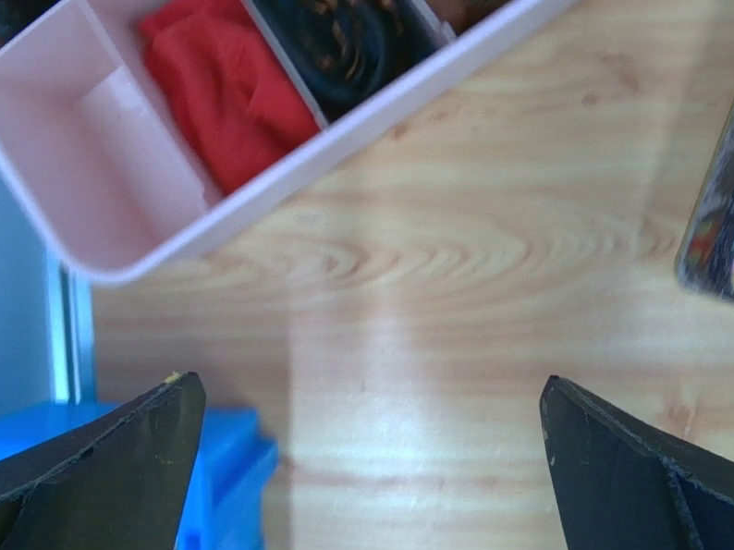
The lateral move that lines the hand up with the pink divided tray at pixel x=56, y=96 is 16.9cm left.
The forward distance from the fingertips along the approach axis to the pink divided tray is 20.8cm.
